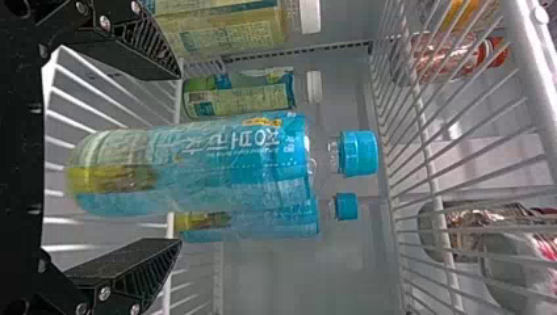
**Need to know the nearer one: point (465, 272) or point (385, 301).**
point (465, 272)

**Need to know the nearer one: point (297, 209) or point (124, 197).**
point (124, 197)

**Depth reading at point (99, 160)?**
approx. 18.5 centimetres

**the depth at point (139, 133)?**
approx. 19.8 centimetres

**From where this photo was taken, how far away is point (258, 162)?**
approx. 17.5 centimetres

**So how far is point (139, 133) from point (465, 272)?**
approx. 27.2 centimetres

